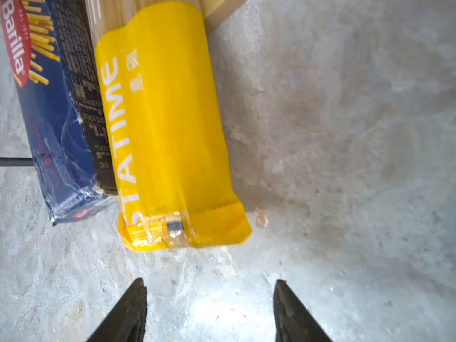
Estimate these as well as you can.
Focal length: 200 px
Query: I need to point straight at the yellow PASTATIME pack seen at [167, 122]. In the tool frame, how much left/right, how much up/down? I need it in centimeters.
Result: The gripper should go 2.7 cm left and 6.2 cm up.
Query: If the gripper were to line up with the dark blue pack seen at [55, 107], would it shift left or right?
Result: Should be left.
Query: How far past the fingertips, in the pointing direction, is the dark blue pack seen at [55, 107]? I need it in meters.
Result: 0.078 m or so.
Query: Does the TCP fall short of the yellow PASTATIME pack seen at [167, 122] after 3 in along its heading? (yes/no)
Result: No.
